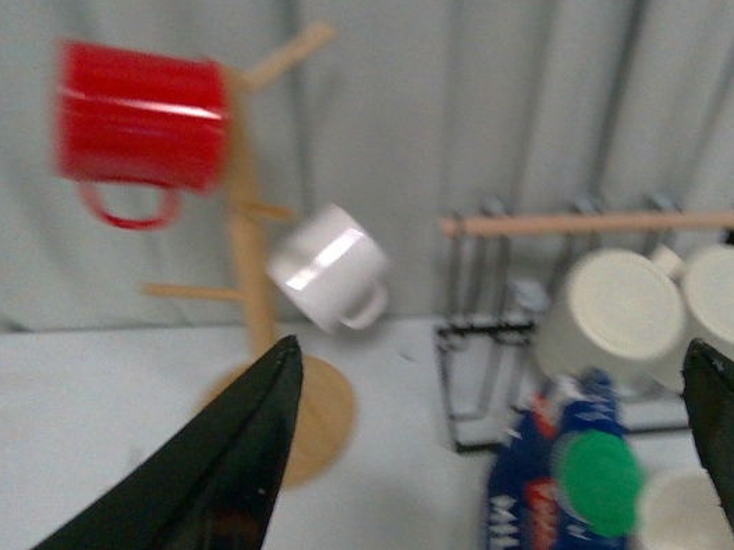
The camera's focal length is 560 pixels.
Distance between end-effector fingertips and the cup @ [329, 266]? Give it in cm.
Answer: About 28.0 cm straight-line.
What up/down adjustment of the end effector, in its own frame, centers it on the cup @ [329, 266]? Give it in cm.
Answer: Go 14.0 cm down.
